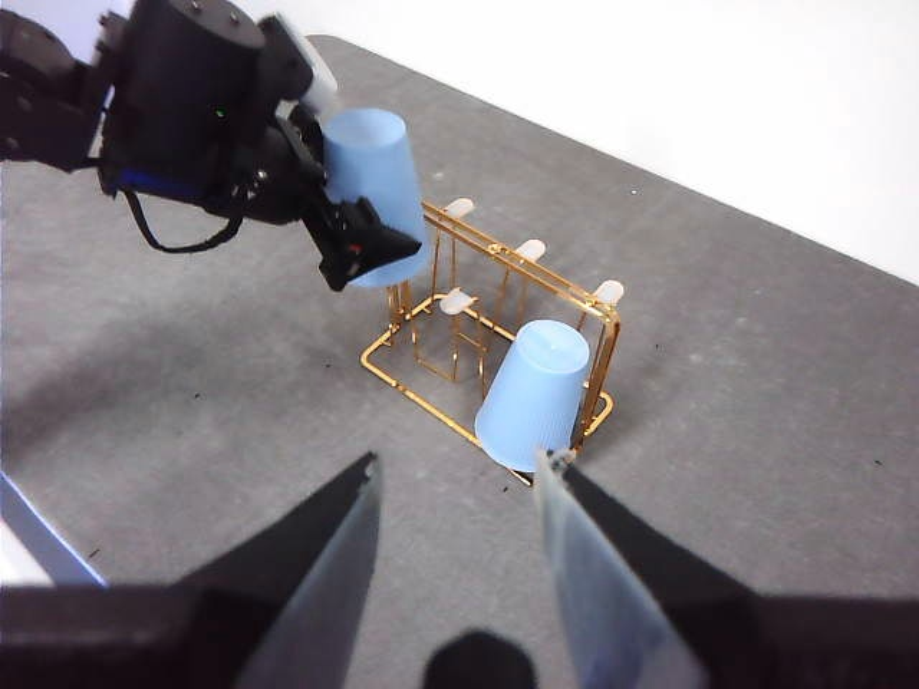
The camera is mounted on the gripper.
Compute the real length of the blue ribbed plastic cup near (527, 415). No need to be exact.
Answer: approximately 12 centimetres
